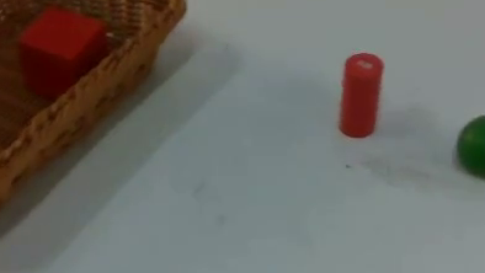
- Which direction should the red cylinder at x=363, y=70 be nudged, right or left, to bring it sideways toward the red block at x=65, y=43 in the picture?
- Left.
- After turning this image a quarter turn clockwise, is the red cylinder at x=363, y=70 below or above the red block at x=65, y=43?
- Below.
